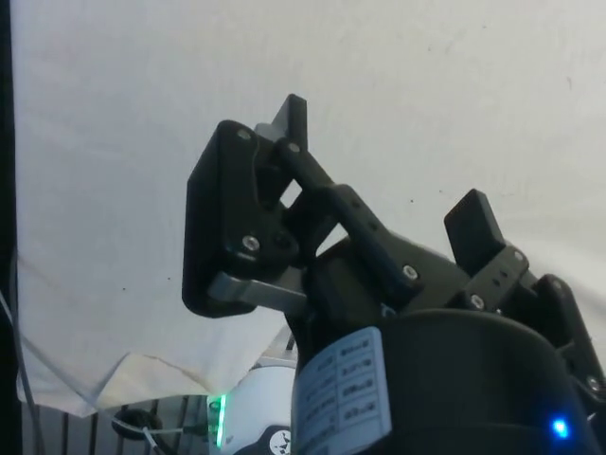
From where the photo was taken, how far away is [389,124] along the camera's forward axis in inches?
23.45

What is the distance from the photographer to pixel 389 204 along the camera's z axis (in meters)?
0.648

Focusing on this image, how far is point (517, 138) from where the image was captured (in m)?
0.607

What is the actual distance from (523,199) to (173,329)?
454 mm

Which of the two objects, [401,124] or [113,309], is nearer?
[401,124]

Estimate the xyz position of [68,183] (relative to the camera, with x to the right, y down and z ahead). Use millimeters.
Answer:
(-254, -59, 625)

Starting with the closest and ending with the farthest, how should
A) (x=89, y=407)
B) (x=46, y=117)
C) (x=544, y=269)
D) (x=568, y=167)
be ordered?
(x=46, y=117) → (x=568, y=167) → (x=544, y=269) → (x=89, y=407)

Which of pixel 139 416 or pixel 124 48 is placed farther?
pixel 139 416

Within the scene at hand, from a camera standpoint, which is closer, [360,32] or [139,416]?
[360,32]

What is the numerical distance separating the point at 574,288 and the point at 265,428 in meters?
0.415

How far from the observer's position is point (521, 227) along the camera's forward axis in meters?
0.667

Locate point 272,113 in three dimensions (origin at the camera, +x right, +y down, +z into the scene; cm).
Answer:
(-3.3, -12.6, 58.5)

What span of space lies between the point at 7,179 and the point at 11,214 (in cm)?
4.4

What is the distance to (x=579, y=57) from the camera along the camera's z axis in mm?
562

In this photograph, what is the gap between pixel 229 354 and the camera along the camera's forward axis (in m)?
0.759

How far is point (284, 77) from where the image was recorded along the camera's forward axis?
56.6cm

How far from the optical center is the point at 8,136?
0.596 metres

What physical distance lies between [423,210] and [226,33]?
0.937 feet

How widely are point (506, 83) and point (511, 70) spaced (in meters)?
0.013

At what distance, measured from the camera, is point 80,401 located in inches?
31.61

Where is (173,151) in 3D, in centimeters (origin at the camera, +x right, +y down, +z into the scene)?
(-13.8, -9.1, 60.7)

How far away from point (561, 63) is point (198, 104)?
358mm

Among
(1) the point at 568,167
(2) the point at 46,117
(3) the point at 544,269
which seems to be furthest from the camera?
(3) the point at 544,269
